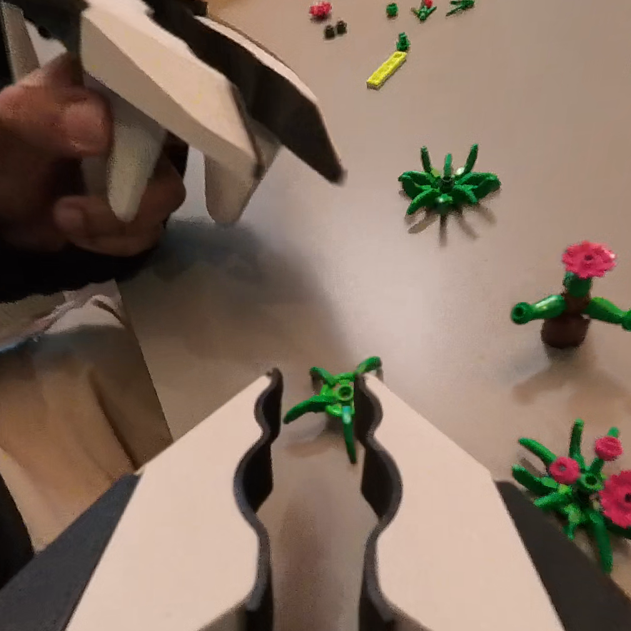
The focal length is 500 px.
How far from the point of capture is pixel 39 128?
0.19 metres

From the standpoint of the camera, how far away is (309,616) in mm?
140

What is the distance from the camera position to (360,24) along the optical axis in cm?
37.9

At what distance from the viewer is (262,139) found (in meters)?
0.19

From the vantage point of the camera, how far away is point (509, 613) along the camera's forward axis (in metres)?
0.06

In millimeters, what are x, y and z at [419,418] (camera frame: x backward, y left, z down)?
(-108, -23, 24)

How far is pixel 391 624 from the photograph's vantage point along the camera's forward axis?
62 millimetres

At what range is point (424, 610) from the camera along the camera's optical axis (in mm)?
62

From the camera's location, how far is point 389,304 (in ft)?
0.71

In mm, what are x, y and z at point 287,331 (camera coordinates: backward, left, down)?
(-219, 11, 10)

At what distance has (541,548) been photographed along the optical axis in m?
0.07

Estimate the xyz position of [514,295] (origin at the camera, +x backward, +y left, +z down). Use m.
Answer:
(-0.208, -0.081, -0.005)
